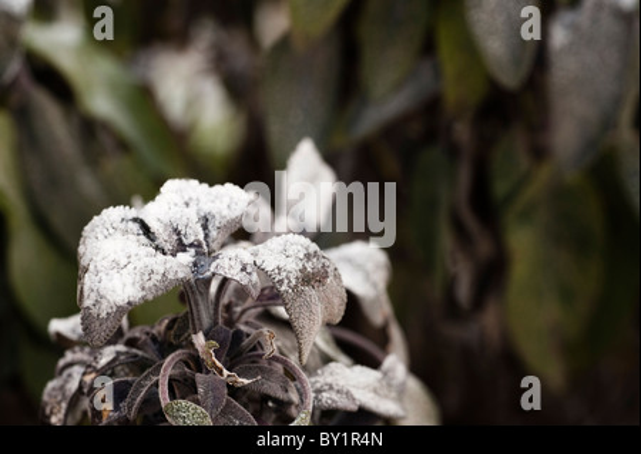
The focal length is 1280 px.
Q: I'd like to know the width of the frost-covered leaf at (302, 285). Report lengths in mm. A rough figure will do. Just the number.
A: 17
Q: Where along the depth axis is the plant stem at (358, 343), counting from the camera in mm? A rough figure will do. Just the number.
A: 445
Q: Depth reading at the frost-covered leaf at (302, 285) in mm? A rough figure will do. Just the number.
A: 342
